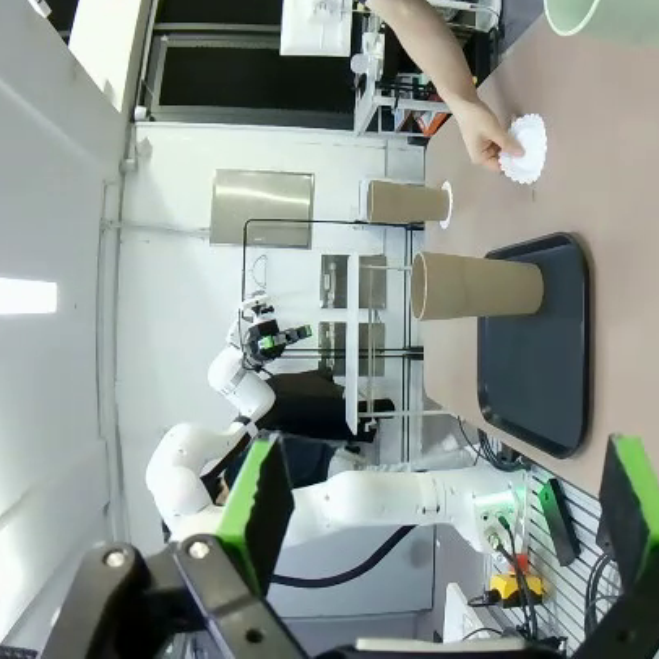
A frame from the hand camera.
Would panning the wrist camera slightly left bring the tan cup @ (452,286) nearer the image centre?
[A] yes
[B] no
B
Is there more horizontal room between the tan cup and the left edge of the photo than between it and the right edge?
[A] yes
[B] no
A
